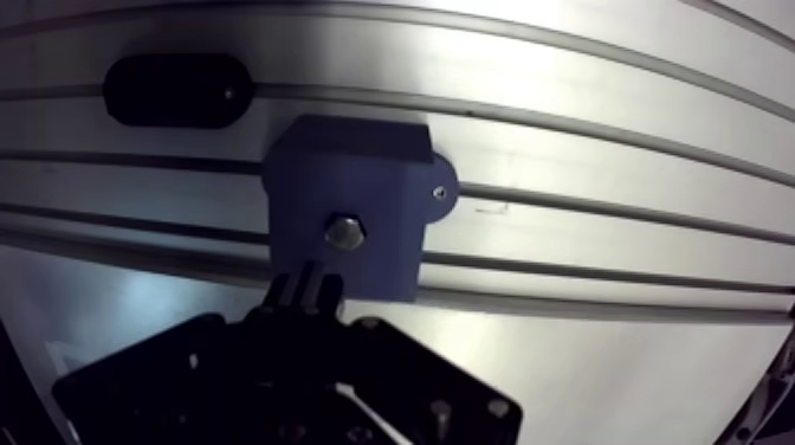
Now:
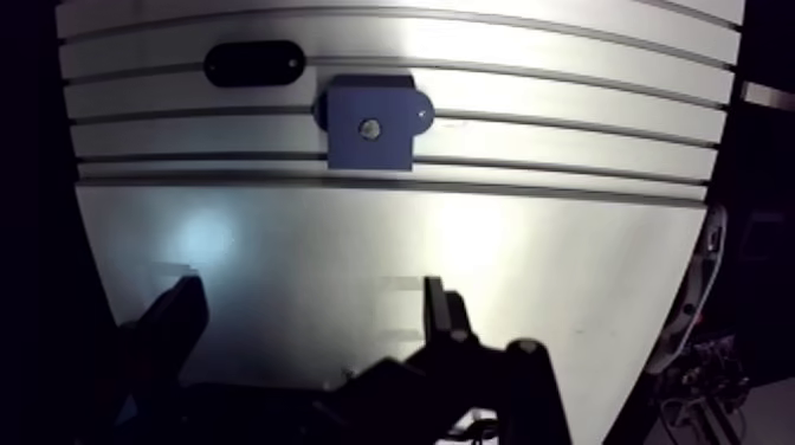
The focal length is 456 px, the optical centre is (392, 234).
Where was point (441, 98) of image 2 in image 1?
[472, 167]
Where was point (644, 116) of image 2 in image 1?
[745, 206]
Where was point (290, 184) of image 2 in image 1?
[228, 276]
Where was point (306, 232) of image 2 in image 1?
hidden
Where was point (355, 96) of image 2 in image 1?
[321, 168]
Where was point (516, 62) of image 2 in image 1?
[593, 116]
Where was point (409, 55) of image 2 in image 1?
[425, 90]
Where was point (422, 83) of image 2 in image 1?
[444, 140]
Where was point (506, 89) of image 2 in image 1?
[573, 158]
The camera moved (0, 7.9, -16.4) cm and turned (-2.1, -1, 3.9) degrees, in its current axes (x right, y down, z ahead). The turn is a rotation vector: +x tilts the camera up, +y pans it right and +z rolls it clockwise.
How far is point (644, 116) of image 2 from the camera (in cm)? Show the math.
Same point in image 1: (745, 206)
Lens distortion: too large to triangulate
Estimated depth: about 43.2 cm
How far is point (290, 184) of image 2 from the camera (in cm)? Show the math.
Same point in image 1: (228, 276)
Lens distortion: too large to triangulate
Estimated depth: about 47.0 cm
